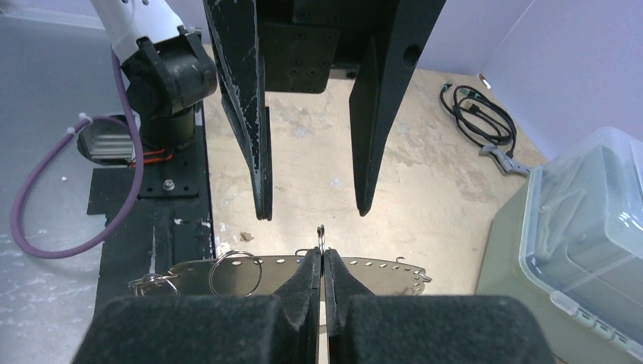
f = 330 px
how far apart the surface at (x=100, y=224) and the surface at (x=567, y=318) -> Roughly 0.514 meters.
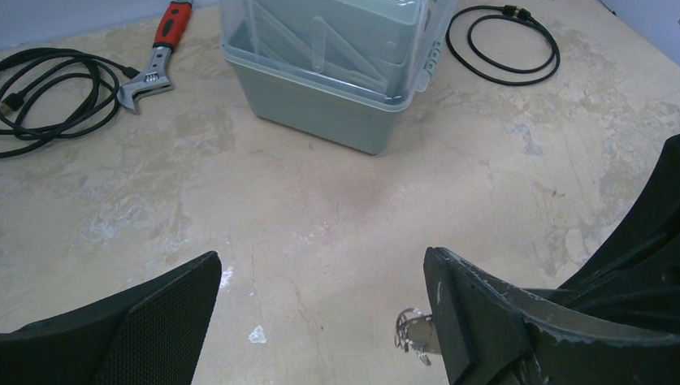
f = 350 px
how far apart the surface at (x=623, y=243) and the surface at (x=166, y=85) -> Roughly 0.530 meters.
